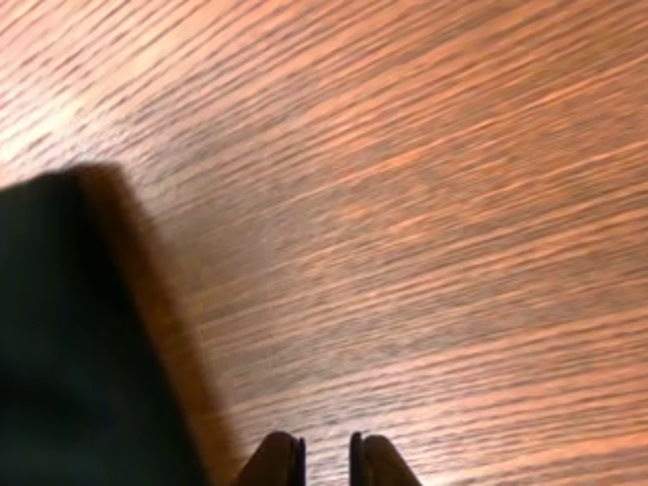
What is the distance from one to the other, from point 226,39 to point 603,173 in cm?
8.8

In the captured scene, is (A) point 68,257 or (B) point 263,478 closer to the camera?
(B) point 263,478

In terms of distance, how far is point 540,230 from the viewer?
141 millimetres

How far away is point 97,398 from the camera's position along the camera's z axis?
198 millimetres

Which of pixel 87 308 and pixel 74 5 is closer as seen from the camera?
pixel 74 5

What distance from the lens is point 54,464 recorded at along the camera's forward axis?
0.694 feet

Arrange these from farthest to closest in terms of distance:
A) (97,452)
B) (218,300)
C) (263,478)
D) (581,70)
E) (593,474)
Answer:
(97,452) > (218,300) > (593,474) > (581,70) > (263,478)

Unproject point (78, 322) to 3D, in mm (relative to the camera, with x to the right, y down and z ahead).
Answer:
(-71, 23, 192)

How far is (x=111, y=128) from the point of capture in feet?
0.563

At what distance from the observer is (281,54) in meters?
0.149

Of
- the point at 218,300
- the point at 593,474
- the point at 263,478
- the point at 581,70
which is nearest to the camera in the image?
the point at 263,478

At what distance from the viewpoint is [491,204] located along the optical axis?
0.468 feet

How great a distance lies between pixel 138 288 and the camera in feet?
0.605

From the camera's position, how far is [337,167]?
15.3 cm

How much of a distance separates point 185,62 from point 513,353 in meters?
0.103

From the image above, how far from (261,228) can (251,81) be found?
36 mm

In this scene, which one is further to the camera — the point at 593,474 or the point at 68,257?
the point at 68,257

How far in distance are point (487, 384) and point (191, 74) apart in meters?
0.101

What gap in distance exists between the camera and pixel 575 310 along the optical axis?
14.4cm

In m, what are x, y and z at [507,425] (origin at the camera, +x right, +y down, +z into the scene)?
(0.043, 0.043, 0.157)

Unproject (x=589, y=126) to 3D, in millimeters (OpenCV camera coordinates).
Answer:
(53, -23, 131)

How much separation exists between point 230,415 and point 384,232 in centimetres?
7.2

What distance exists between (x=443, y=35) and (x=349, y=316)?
0.228 ft
